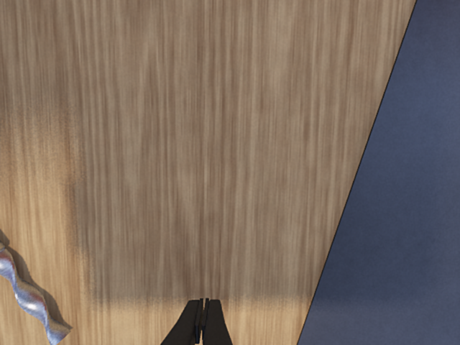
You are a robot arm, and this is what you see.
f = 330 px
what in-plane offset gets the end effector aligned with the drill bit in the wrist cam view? left by 5.7cm, then up by 0.2cm
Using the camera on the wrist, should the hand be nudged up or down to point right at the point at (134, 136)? up
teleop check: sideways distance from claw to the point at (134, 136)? left by 2.2cm
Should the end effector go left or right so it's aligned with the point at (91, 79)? left
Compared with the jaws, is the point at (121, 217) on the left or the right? left
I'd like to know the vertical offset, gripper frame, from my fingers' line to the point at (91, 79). up by 7.2cm
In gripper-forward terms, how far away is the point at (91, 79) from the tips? 0.6cm
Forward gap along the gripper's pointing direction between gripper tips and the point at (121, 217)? 0.6cm
